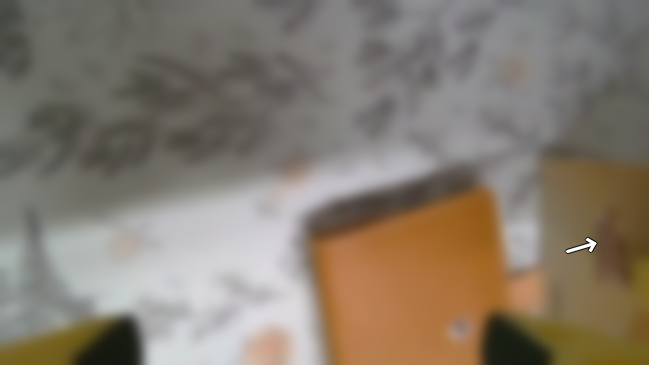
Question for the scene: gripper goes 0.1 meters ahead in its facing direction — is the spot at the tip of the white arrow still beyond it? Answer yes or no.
no
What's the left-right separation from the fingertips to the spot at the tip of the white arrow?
right by 0.113 meters
